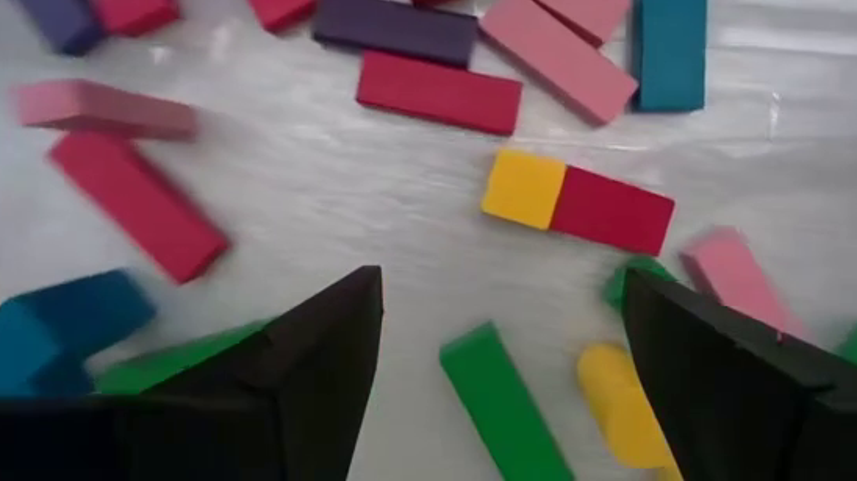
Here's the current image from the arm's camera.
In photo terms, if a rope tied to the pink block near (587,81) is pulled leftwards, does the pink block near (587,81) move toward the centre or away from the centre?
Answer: toward the centre
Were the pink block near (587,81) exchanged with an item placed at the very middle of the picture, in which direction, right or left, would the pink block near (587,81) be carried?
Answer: left
